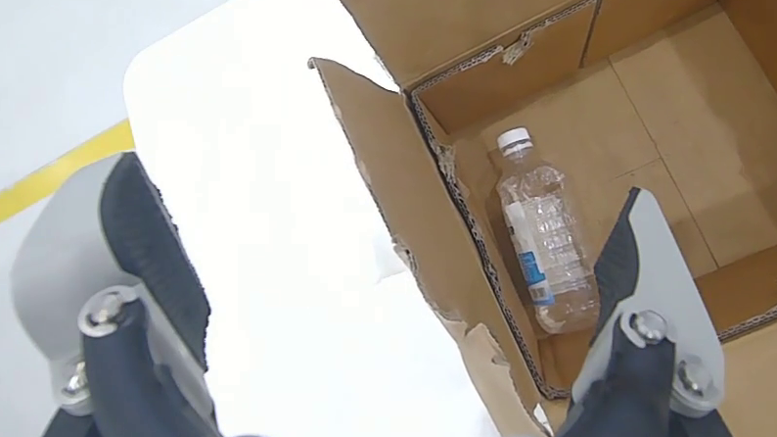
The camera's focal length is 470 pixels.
Looking at the bottle, how wide is it? (Unit: centimeters) Format: JSON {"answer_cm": 5.8}
how long is the bottle actually, not in the image
(Unit: centimeters) Format: JSON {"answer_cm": 18.2}
I'd like the distance from the camera to the bottle. (Unit: centimeters) Format: JSON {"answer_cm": 41.4}
